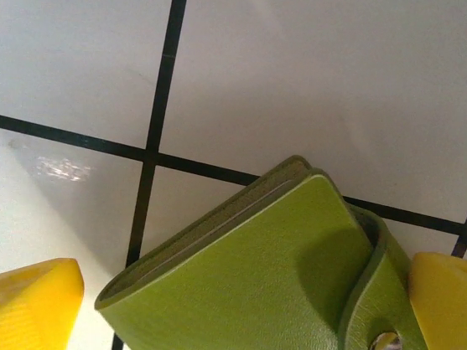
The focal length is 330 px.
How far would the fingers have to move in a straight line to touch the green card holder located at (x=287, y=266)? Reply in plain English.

The distance separating the green card holder located at (x=287, y=266) from the fingertips is 1.5cm.

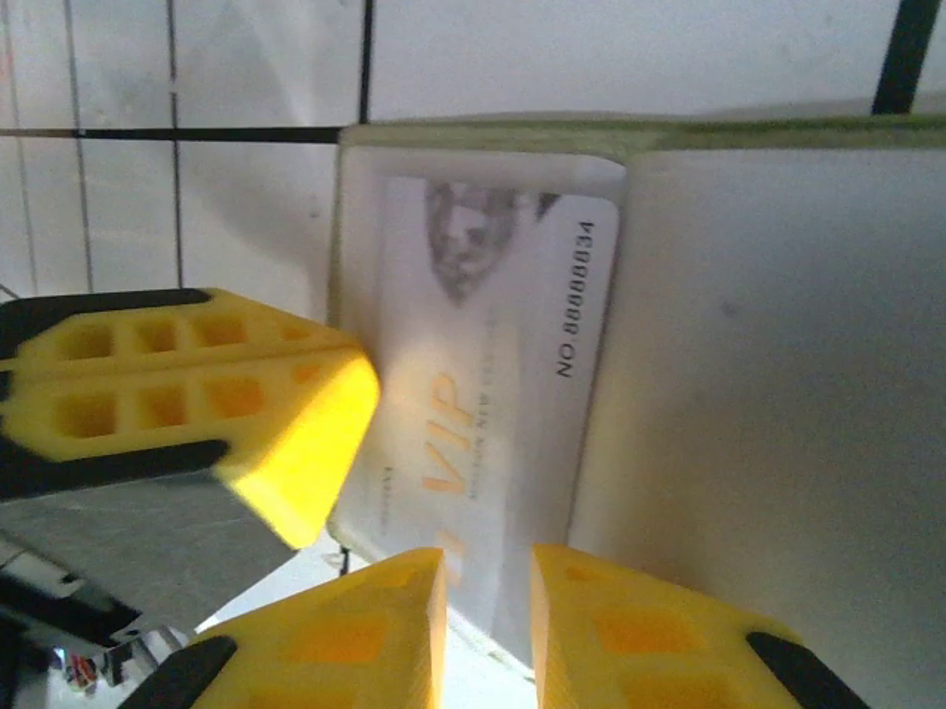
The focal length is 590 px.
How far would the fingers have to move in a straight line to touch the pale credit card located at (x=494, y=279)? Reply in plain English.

The distance separating the pale credit card located at (x=494, y=279) from the fingertips is 5.0cm.

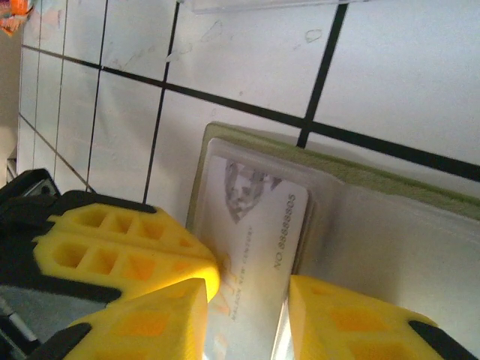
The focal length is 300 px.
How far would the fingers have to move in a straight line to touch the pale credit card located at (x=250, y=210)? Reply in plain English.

The distance separating the pale credit card located at (x=250, y=210) from the fingertips is 2.8cm.

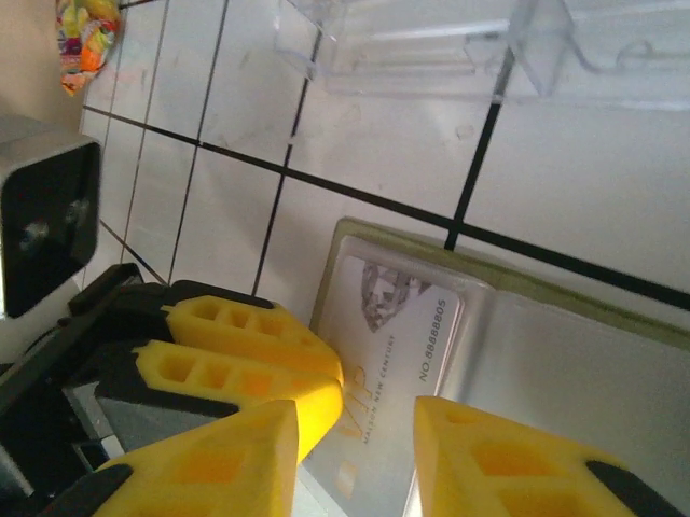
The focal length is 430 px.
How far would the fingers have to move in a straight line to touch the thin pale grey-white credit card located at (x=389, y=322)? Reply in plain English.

The distance separating the thin pale grey-white credit card located at (x=389, y=322) from the fingertips is 5.1cm.

